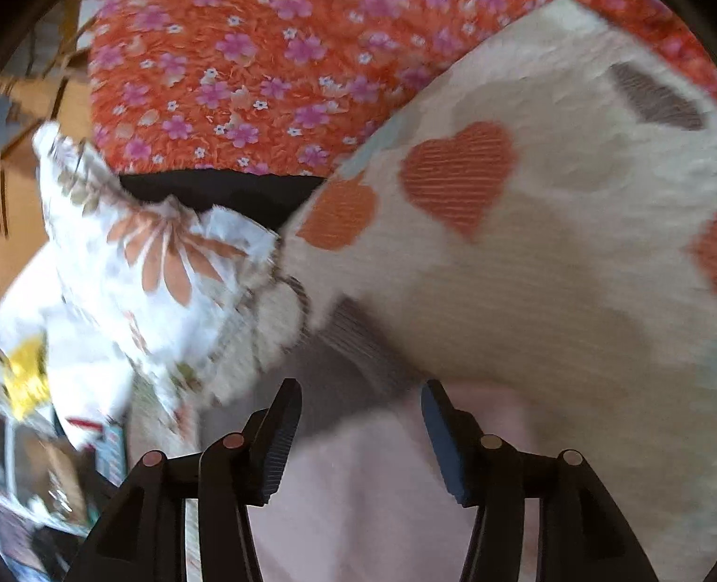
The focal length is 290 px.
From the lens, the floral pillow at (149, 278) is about 10.5 inches away.
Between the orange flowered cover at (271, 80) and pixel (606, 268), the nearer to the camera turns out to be pixel (606, 268).
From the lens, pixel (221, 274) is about 11.9 inches away.
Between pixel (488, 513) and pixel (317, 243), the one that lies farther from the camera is pixel (317, 243).
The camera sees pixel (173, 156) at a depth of 9.9 inches.
